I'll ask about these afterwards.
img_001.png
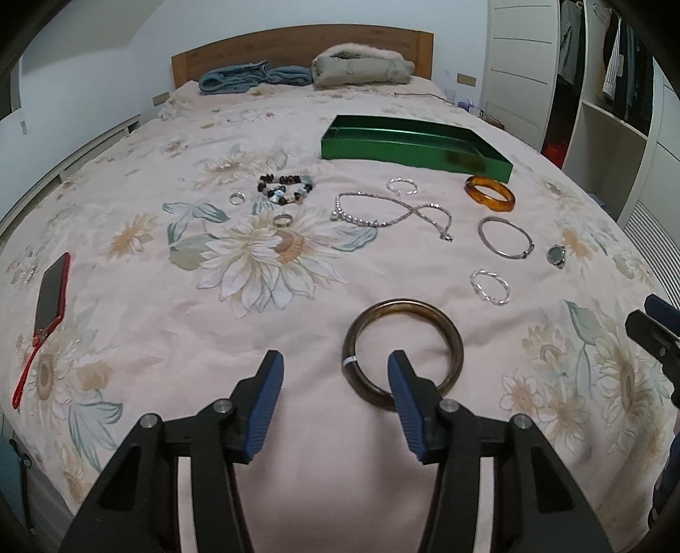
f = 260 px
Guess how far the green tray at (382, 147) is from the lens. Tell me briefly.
Close to 32.5 centimetres.

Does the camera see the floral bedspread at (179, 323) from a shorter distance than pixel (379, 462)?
No

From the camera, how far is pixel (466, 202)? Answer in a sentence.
Pixel (466, 202) sits about 27.6 centimetres away.

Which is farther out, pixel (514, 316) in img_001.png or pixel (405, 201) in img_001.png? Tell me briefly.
Farther: pixel (405, 201) in img_001.png

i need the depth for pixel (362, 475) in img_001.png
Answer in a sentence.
I'd say 10.8 centimetres.

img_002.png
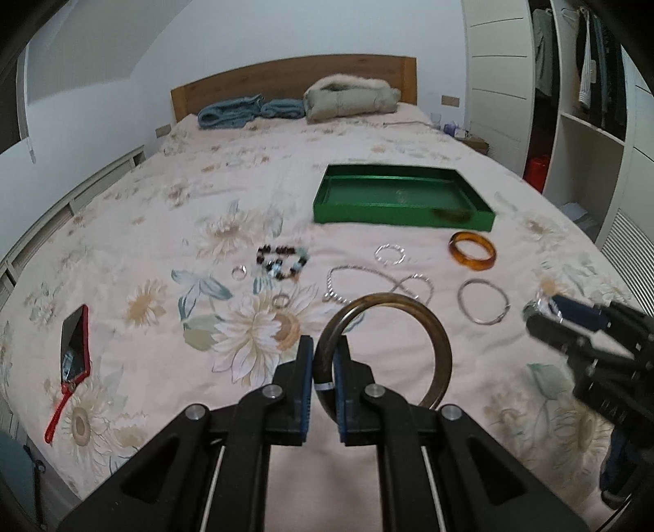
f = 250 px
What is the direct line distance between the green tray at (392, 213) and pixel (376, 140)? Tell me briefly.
Best guess: 62.0 centimetres.

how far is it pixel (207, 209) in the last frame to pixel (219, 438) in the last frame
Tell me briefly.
About 49.6 centimetres.

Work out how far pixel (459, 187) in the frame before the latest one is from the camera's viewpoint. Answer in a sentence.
It's roughly 30.1 centimetres from the lens.

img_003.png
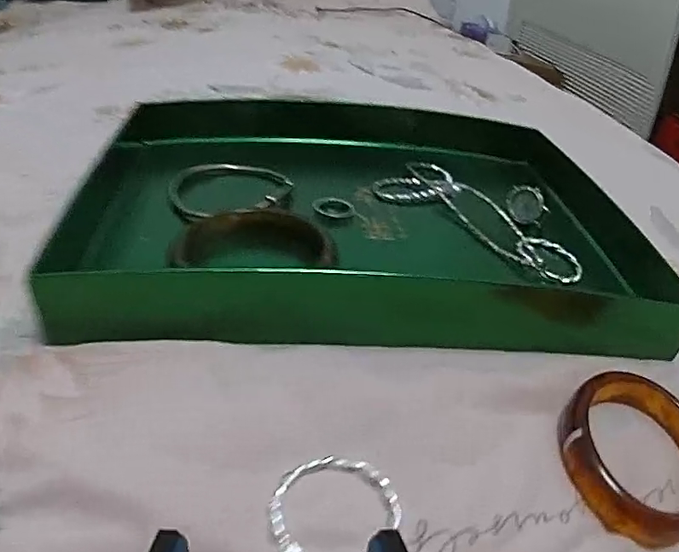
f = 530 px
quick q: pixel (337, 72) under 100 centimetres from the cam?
Yes

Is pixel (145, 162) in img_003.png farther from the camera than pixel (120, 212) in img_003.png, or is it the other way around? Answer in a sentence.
Pixel (145, 162) in img_003.png lies farther out.

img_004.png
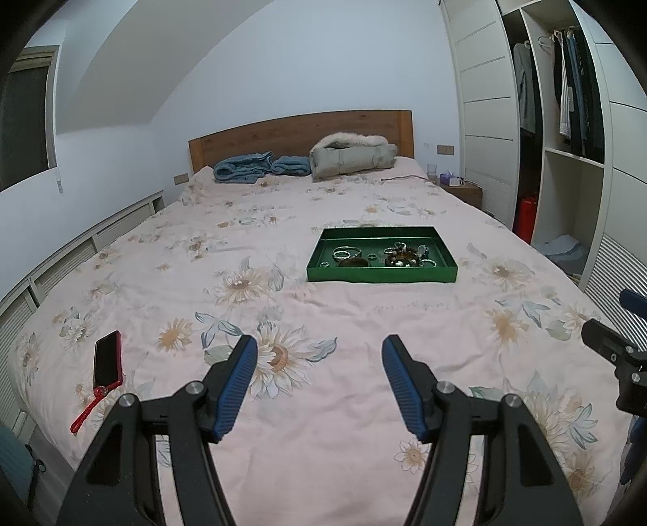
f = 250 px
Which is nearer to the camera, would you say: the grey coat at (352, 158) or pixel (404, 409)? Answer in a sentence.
Pixel (404, 409) is the nearer one.

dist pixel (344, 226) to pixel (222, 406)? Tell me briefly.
approx 69.0 centimetres

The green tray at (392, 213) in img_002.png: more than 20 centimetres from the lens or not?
Yes

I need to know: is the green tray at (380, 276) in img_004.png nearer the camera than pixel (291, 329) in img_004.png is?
No

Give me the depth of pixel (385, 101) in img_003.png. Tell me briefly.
48.5 centimetres from the camera.

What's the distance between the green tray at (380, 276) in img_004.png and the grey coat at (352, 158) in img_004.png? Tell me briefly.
Around 114.1 centimetres, point to point.

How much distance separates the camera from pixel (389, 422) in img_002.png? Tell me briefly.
Approximately 6.4 centimetres.

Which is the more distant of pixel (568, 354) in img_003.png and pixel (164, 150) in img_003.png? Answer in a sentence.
I'd go with pixel (164, 150) in img_003.png.

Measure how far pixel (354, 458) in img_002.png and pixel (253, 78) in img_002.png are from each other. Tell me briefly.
About 201.8 centimetres.

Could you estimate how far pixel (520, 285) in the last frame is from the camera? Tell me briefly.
Maybe 38.2 centimetres.

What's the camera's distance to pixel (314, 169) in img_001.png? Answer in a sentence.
The camera is 32.2 centimetres from pixel (314, 169) in img_001.png.

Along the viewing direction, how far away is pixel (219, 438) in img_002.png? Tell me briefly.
Maybe 6.1 centimetres.

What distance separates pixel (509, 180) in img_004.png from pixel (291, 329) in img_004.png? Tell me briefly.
~166.7 centimetres

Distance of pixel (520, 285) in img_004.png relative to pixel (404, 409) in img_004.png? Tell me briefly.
About 48.3 centimetres.

